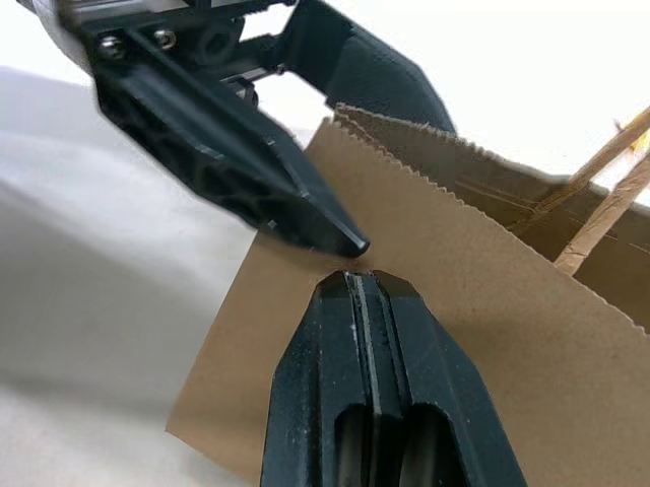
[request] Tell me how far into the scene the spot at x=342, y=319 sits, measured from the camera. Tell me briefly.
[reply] Relative to the camera, the spot at x=342, y=319 sits at a depth of 0.069 m.
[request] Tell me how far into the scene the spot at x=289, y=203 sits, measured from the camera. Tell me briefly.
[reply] Relative to the camera, the spot at x=289, y=203 sits at a depth of 0.093 m.
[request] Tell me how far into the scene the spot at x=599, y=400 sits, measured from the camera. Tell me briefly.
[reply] Relative to the camera, the spot at x=599, y=400 sits at a depth of 0.085 m.
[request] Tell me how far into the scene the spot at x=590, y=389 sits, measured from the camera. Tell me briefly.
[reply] Relative to the camera, the spot at x=590, y=389 sits at a depth of 0.085 m.
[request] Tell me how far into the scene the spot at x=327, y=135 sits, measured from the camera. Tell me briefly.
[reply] Relative to the camera, the spot at x=327, y=135 sits at a depth of 0.097 m.
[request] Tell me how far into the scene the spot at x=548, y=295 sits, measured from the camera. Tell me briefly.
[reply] Relative to the camera, the spot at x=548, y=295 sits at a depth of 0.084 m.
